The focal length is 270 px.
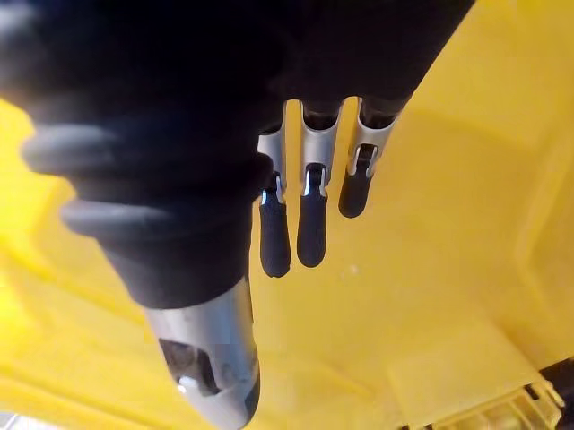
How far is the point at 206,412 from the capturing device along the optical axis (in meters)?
0.074

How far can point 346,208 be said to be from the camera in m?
0.140

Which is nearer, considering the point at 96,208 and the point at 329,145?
the point at 96,208

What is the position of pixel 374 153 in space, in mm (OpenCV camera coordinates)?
(41, -30, 117)

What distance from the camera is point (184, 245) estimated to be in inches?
2.05

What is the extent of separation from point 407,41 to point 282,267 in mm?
105

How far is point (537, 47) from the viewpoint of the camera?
0.403 ft

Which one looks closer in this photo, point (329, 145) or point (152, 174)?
point (152, 174)

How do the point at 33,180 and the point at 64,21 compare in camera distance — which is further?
the point at 33,180

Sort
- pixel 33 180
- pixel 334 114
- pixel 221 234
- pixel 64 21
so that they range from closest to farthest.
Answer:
pixel 64 21, pixel 221 234, pixel 334 114, pixel 33 180

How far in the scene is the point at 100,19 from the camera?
3.5 cm

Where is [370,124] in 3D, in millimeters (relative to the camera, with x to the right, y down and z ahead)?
(34, -37, 101)

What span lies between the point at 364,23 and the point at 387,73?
0.059 feet

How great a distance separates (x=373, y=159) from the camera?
0.394 ft

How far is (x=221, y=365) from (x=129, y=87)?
0.202 feet

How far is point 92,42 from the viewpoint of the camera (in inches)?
1.50

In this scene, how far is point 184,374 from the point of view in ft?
0.223

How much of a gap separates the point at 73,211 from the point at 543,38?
0.195m

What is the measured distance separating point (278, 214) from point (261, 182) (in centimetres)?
6.4

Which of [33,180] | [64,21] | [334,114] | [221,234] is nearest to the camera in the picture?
[64,21]

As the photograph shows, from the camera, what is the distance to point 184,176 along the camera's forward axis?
49 mm

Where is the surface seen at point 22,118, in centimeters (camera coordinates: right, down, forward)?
(-11.9, -4.9, 12.5)

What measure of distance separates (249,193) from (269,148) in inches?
1.90
